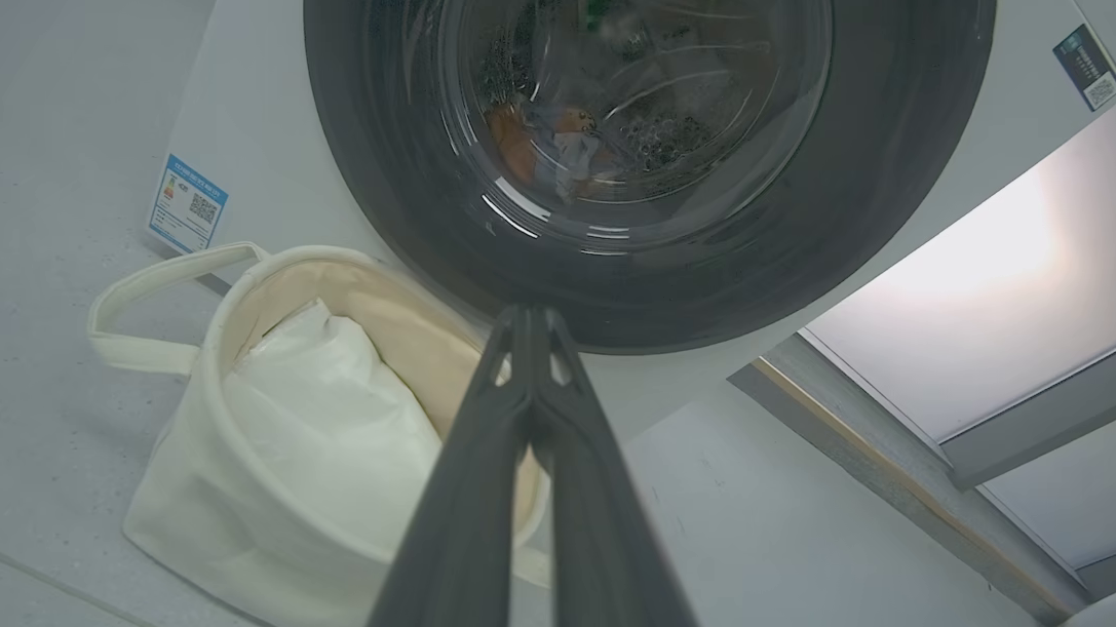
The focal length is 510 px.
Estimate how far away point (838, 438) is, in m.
1.427
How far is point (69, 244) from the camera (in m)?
0.543
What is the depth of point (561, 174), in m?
0.525
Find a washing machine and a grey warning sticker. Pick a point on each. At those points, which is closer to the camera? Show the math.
Washing machine: pixel (639, 114), depth ~ 46.1 cm
Grey warning sticker: pixel (1081, 54), depth ~ 34.0 cm
Compare the depths: 34.0 < 46.1
Answer: grey warning sticker
